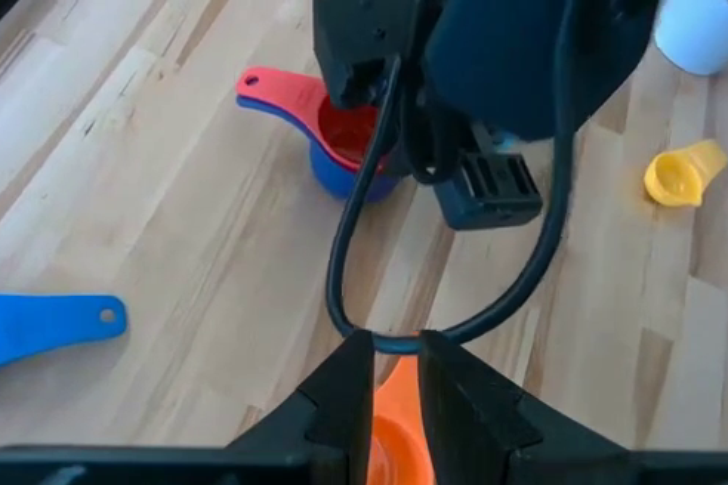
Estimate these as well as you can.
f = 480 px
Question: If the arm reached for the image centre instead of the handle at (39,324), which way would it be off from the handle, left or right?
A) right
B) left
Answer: A

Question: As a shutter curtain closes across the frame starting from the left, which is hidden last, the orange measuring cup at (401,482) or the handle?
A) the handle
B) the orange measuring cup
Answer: B

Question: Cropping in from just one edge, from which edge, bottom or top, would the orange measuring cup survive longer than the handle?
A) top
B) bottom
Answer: A

